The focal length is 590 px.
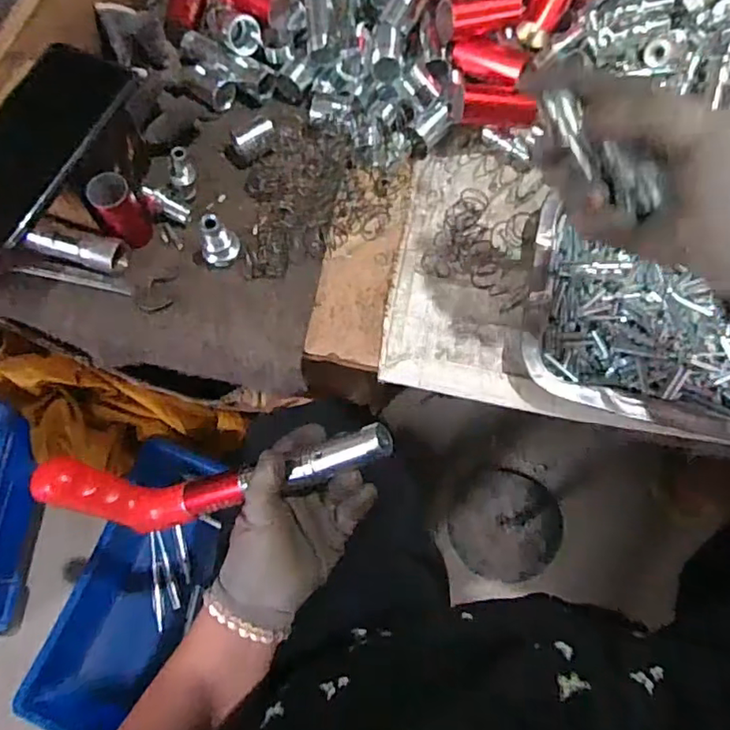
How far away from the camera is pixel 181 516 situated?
0.469m

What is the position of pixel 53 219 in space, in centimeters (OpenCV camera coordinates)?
(-24.5, -11.4, 45.3)

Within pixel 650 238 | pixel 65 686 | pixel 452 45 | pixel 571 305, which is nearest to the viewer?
pixel 650 238

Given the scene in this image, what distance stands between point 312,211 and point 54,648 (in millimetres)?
697

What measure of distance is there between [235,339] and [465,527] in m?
0.647

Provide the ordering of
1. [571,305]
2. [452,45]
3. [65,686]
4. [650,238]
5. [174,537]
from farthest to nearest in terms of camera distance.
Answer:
[174,537] > [65,686] > [452,45] > [571,305] > [650,238]

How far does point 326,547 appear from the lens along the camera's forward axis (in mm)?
459

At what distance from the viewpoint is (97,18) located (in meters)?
0.501

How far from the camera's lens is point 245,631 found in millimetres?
433

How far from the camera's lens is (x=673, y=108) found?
11.64 inches

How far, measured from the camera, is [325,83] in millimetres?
517

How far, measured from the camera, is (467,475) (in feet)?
3.275

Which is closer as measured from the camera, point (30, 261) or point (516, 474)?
point (30, 261)

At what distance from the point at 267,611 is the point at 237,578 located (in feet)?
0.112

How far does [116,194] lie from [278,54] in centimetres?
20.7

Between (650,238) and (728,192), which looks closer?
(728,192)

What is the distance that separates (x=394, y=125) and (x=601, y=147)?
21.8 cm

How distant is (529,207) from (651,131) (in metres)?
0.189

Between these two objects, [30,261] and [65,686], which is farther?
[65,686]

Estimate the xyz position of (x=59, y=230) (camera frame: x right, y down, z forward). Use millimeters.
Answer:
(-239, -105, 451)

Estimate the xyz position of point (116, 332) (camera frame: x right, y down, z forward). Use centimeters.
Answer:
(-20.5, -2.6, 47.5)

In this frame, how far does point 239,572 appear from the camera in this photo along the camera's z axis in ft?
1.406

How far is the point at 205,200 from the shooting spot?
49.2cm
